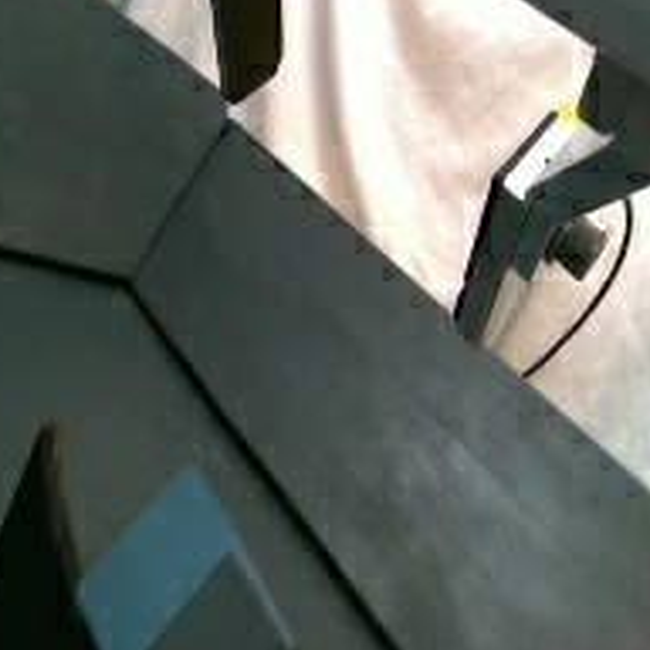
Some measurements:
Measure how much further back the point at (x=634, y=401) is relative to the point at (x=624, y=550).
(A) 14 cm
(B) 9 cm
Answer: B
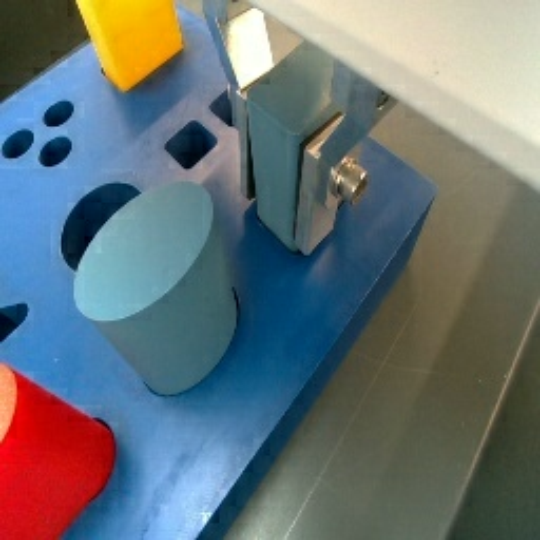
Measure how much further back the point at (x=444, y=363) is relative to the point at (x=169, y=403).
(A) 7 cm
(B) 5 cm
Answer: B
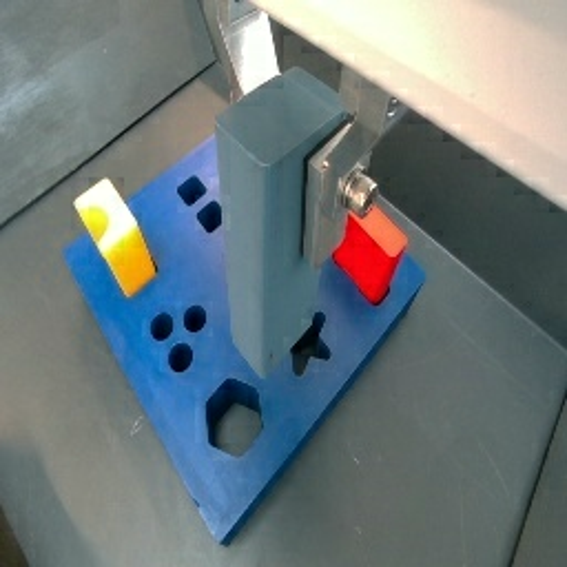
Measure how much further back the point at (x=80, y=444) is relative to the point at (x=286, y=421). Round it.
Answer: 4 cm.
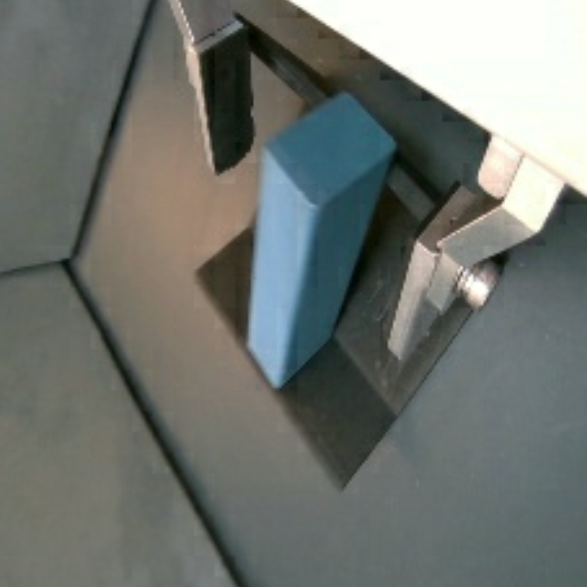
Measure how much further back the point at (x=84, y=583) is relative to the point at (x=427, y=528).
(A) 9 cm
(B) 4 cm
(C) 6 cm
Answer: C
